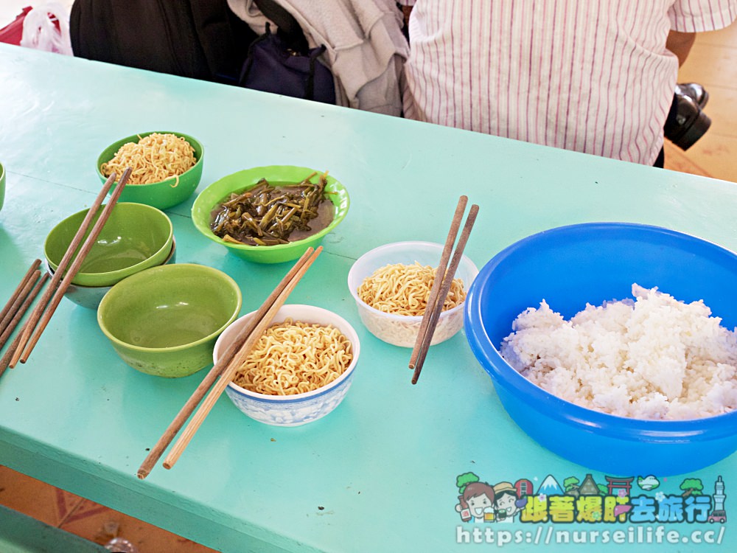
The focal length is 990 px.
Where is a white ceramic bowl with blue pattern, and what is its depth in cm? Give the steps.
Location: (296, 402)
Endpoints: (246, 414), (349, 325)
Size in pixels = sqrt((349 - 246)**2 + (414 - 325)**2) = 136 px
Physical size ~ 10.6 cm
Distance from the camera = focal length * physical size / size in pixels = 990 * 10.6 / 136 = 77.2 cm
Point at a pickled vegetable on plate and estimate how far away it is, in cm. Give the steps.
Location: (273, 212)
Endpoints: (210, 225), (331, 202)
Size in pixels = sqrt((331 - 210)**2 + (225 - 202)**2) = 123 px
Physical size ~ 12.0 cm
Distance from the camera = focal length * physical size / size in pixels = 990 * 12.0 / 123 = 96.6 cm
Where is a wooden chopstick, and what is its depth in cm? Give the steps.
Location: (217, 371)
Endpoints: (138, 475), (310, 248)
Size in pixels = sqrt((310 - 138)**2 + (475 - 248)**2) = 285 px
Physical size ~ 21.4 cm
Distance from the camera = focal length * physical size / size in pixels = 990 * 21.4 / 285 = 74.3 cm
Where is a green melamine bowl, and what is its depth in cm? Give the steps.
Location: (250, 181)
Endpoints: (191, 211), (346, 209)
Size in pixels = sqrt((346 - 191)**2 + (211 - 209)**2) = 155 px
Physical size ~ 15.3 cm
Distance from the camera = focal length * physical size / size in pixels = 990 * 15.3 / 155 = 97.7 cm
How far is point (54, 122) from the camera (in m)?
1.235
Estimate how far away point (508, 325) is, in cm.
84.2
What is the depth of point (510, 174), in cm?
108.4
